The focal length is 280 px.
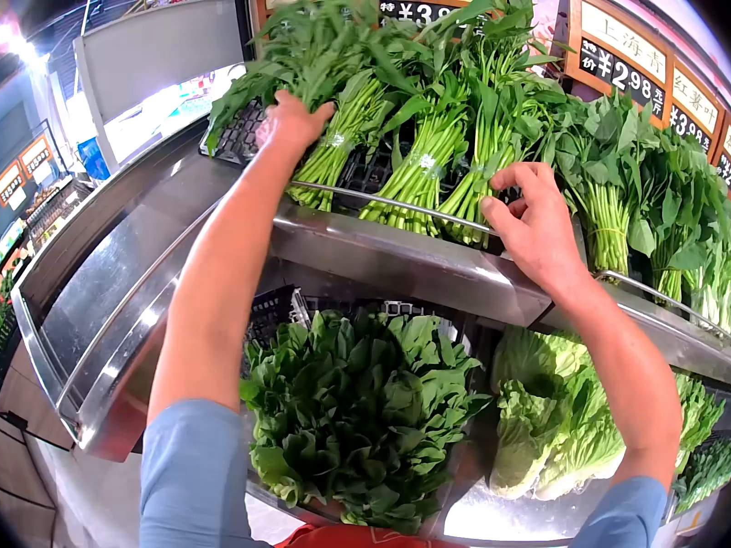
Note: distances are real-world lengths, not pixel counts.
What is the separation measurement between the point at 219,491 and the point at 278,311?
453mm

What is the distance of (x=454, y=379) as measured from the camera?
433 mm

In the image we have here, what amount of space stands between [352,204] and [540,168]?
0.246 m

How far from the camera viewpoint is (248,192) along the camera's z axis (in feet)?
0.777

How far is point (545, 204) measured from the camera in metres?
0.198

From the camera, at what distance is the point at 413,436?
1.181 ft

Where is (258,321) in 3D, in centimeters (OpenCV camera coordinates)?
(-22.0, 9.9, 54.6)

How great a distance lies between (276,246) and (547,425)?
1.656 ft

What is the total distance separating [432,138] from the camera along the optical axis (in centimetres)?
30.3

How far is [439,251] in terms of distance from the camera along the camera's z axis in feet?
0.931

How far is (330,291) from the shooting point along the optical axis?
2.359 feet

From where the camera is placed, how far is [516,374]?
1.506 ft

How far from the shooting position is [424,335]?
487 mm

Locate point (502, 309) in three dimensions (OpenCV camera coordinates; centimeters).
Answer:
(15.5, 4.0, 29.0)

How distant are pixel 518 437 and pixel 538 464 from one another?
8.0 centimetres

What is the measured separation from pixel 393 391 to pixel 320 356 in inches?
5.85

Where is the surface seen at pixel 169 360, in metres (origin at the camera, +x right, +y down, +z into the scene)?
(-0.139, 0.062, 0.157)
